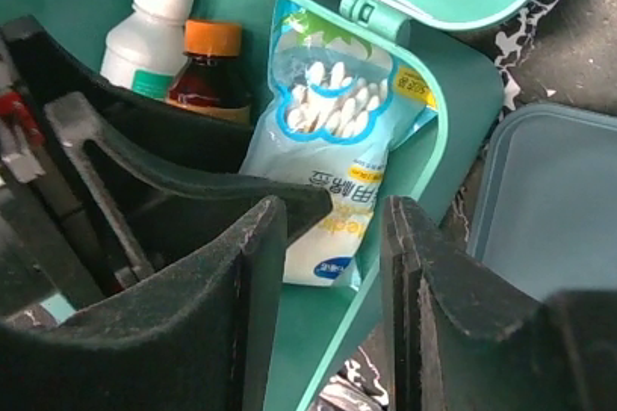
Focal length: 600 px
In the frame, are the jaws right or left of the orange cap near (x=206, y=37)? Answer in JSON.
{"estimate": "right"}
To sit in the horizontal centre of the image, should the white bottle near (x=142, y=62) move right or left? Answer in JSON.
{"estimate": "right"}
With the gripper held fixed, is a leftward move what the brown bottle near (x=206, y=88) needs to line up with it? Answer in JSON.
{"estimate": false}
